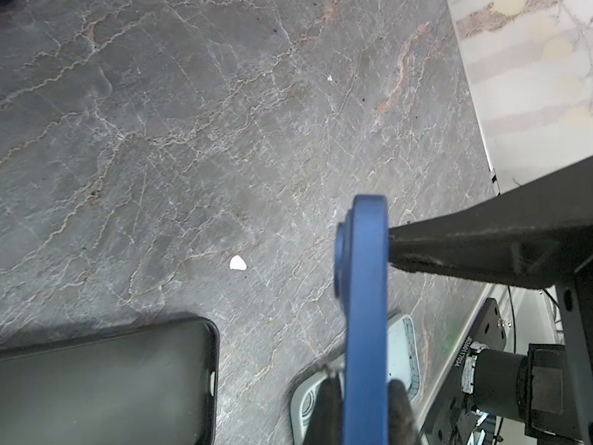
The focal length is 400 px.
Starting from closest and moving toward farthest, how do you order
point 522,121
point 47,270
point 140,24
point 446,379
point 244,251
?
point 47,270 < point 140,24 < point 244,251 < point 446,379 < point 522,121

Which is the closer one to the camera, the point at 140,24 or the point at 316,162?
the point at 140,24

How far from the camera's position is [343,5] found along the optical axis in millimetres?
345

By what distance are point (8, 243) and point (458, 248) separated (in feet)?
0.62

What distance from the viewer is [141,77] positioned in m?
0.23

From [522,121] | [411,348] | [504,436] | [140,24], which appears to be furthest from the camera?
[522,121]

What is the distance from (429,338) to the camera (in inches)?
16.66

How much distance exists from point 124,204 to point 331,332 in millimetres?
178

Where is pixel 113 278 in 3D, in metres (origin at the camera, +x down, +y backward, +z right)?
(0.024, -0.227, -0.090)

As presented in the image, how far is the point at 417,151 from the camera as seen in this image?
1.382 feet

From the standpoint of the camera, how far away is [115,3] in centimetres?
22.4

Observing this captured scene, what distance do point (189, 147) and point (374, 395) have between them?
0.21m

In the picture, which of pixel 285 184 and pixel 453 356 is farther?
pixel 453 356

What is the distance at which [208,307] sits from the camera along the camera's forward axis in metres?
0.26

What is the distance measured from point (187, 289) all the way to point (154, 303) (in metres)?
0.02

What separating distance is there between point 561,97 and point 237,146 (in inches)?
20.25

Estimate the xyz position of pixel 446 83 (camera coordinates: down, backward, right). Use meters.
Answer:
(-0.165, -0.474, 0.192)

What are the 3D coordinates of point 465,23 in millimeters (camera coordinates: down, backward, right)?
(-290, -568, 266)

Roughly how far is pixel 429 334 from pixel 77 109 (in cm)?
36.3

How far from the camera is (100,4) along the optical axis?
219 millimetres

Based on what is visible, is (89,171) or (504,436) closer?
(89,171)

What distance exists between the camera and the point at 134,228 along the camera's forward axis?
233 mm

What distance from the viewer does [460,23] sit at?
0.57 m
